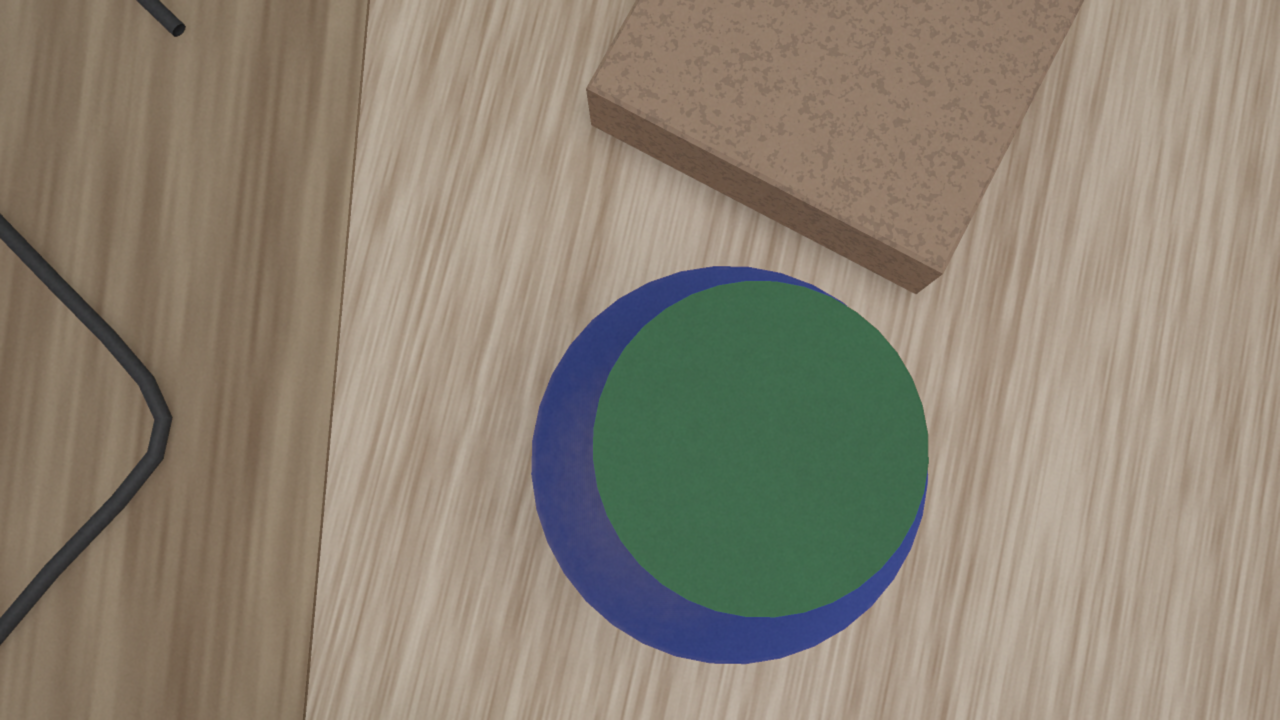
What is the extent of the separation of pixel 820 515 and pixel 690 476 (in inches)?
0.47

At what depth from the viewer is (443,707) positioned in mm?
213

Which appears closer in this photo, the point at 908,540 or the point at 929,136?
the point at 908,540

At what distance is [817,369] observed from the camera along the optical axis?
0.100 metres

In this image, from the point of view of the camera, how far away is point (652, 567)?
0.098 m

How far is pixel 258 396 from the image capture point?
219mm

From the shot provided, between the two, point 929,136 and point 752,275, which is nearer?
point 752,275

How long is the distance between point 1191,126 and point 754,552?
0.177 metres

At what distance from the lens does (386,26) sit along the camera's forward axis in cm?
23.0

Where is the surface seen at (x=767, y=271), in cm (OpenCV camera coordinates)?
(1.6, -1.1, 13.8)

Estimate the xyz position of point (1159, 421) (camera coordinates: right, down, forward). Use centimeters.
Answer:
(10.3, 1.2, 21.9)

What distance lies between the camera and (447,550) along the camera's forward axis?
217 mm

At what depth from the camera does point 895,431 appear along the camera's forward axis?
0.099 m

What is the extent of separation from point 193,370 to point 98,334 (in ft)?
0.063

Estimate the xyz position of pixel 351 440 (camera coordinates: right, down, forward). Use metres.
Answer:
(-0.057, 0.016, 0.219)

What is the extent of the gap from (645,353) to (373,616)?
0.136 metres

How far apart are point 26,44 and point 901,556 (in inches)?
8.05

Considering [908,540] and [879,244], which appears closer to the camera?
[908,540]

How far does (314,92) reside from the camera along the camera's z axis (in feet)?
0.743

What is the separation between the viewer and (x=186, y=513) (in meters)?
0.216
